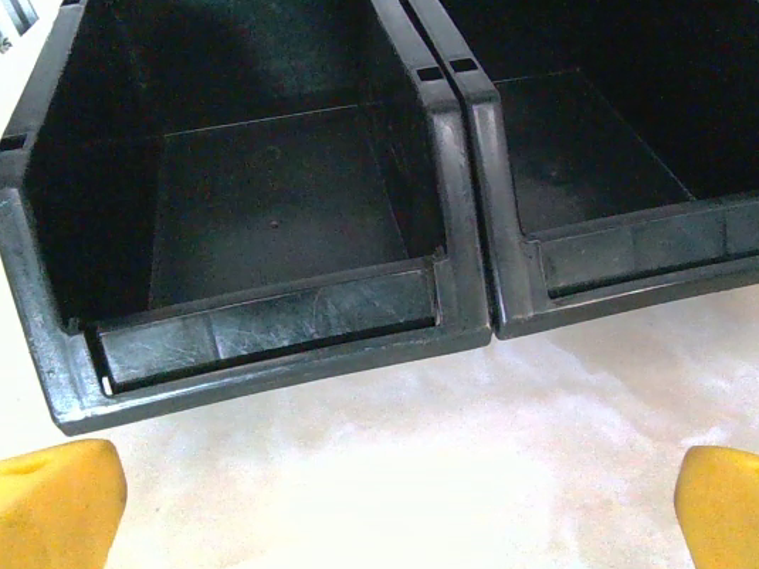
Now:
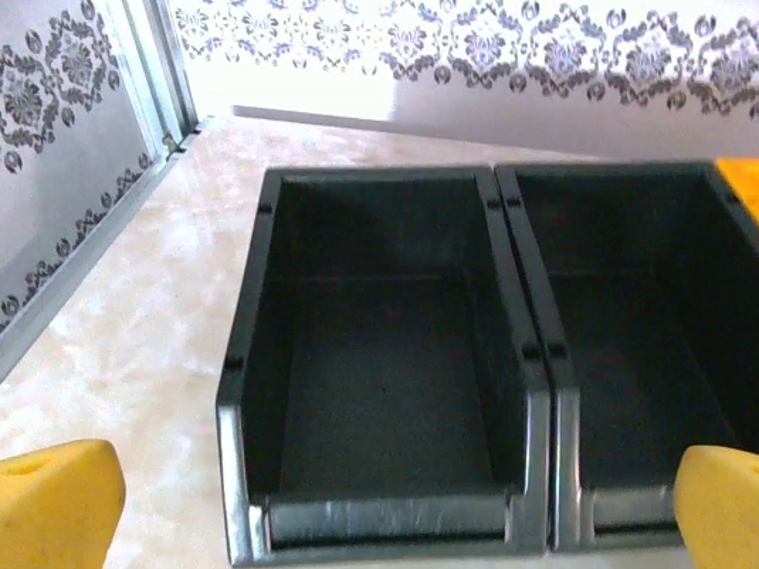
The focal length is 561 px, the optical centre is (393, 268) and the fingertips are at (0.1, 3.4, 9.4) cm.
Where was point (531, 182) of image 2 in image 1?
out of view
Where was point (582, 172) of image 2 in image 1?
out of view
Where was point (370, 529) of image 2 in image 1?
[251, 348]
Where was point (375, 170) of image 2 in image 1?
out of view
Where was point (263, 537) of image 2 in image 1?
[95, 376]
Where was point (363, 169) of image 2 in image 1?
out of view
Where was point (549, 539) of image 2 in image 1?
[493, 317]
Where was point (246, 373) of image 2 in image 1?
[32, 151]
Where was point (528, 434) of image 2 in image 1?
[441, 171]
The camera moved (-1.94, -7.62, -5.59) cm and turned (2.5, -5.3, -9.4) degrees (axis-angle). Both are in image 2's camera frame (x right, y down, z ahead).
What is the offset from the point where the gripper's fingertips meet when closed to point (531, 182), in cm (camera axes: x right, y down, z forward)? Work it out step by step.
Same point in image 1: out of view, so can't triangulate
Estimated depth ≈ 29.6 cm
Right of the camera = (x - centre x) * depth / focal length = (531 - 393) * 29.6 / 561 = 7.3 cm
Down from the camera = (y - centre y) * depth / focal length = (182 - 268) * 29.6 / 561 = -4.5 cm
Offset = (right, down, depth) - fingertips = (7.3, -4.5, 29.6) - (0.1, 3.4, 9.4) = (7.2, -7.9, 20.2) cm
Between the fingers? no
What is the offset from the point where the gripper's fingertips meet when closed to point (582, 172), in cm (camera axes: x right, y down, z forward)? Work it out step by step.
Same point in image 1: out of view, so can't triangulate
Estimated depth ≈ 29.6 cm
Right of the camera = (x - centre x) * depth / focal length = (582 - 393) * 29.6 / 561 = 10.0 cm
Down from the camera = (y - centre y) * depth / focal length = (172 - 268) * 29.6 / 561 = -5.1 cm
Offset = (right, down, depth) - fingertips = (10.0, -5.1, 29.6) - (0.1, 3.4, 9.4) = (9.9, -8.5, 20.2) cm
Between the fingers? no
